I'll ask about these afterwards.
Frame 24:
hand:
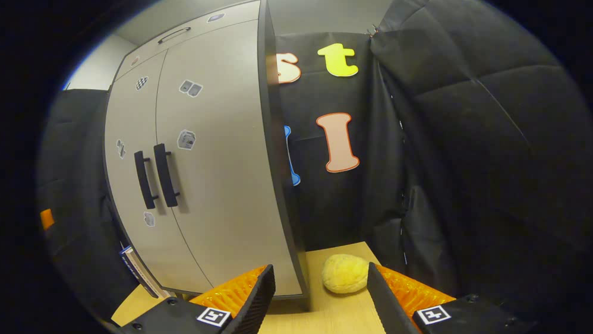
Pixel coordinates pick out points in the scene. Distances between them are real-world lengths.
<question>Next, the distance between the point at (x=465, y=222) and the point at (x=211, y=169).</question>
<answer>752 millimeters</answer>
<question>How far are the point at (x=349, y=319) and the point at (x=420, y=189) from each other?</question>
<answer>696 millimeters</answer>
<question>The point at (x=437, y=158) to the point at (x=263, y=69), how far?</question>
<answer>638 millimeters</answer>
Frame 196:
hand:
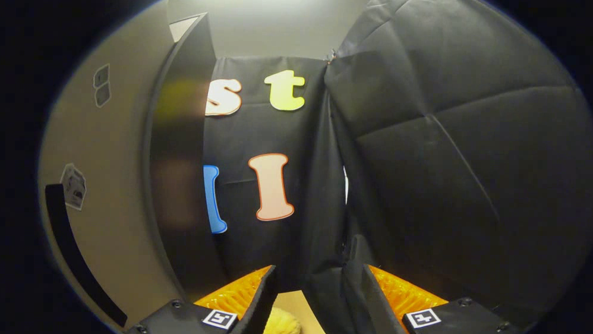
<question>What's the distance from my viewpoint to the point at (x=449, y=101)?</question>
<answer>237 millimeters</answer>
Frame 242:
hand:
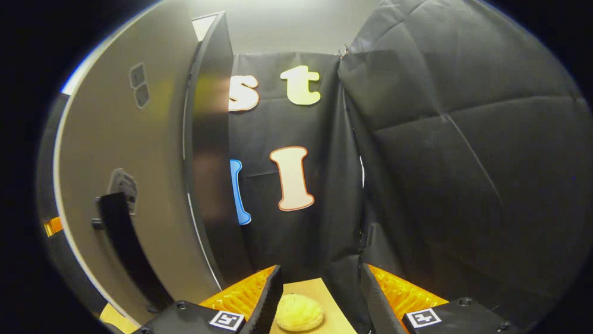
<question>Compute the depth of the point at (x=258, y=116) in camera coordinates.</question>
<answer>833 millimeters</answer>
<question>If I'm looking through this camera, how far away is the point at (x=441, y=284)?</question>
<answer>332 millimeters</answer>
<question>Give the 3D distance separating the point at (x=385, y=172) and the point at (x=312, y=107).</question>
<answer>500 millimeters</answer>
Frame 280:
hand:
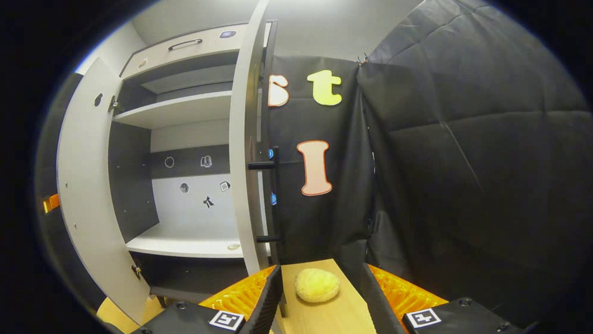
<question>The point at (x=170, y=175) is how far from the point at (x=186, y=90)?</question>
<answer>336 millimeters</answer>
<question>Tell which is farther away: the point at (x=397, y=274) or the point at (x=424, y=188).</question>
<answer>the point at (x=397, y=274)</answer>
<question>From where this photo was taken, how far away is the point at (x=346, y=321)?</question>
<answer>428 millimeters</answer>
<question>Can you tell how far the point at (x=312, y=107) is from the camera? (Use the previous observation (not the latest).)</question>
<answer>890 millimeters</answer>
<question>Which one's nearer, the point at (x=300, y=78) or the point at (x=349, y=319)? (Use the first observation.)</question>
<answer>the point at (x=349, y=319)</answer>
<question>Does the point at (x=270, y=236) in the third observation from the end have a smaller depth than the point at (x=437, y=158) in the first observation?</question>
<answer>no</answer>
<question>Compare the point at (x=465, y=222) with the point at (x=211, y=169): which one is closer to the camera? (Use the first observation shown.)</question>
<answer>the point at (x=211, y=169)</answer>
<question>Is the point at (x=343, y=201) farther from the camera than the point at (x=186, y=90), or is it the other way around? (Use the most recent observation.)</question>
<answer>the point at (x=343, y=201)</answer>
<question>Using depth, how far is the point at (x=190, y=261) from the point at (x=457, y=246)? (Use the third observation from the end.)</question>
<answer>543 millimeters</answer>
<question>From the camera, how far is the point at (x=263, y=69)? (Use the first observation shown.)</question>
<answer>331 millimeters</answer>
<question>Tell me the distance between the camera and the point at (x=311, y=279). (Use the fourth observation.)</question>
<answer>596 millimeters</answer>
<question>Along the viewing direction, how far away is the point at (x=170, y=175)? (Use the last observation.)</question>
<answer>528 millimeters</answer>
